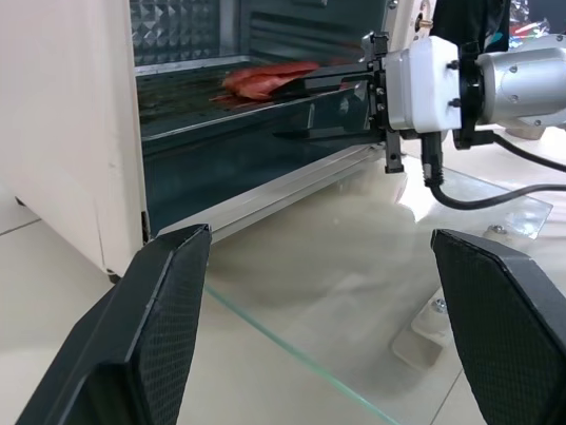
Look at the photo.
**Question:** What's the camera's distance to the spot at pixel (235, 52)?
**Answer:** Roughly 47.4cm.

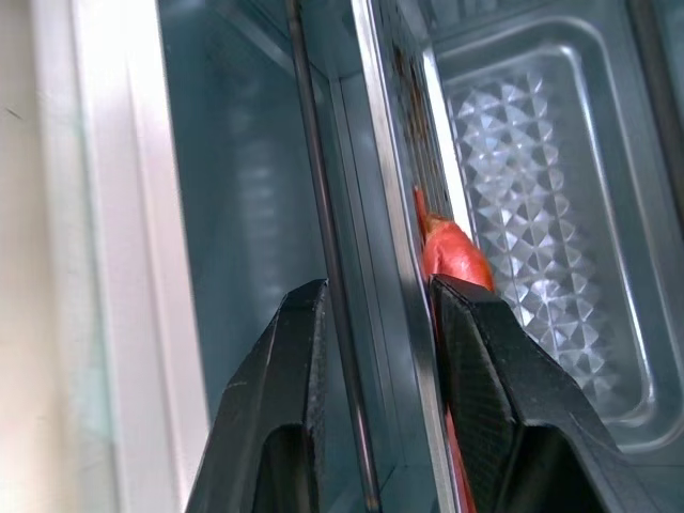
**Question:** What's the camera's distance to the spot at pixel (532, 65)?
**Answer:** Roughly 26.3cm.

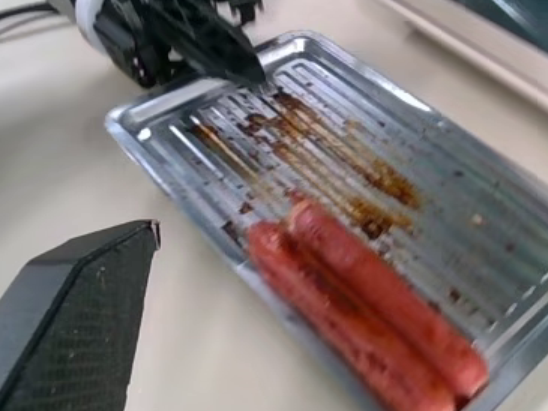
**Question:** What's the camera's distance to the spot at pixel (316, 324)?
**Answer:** Roughly 23.2cm.

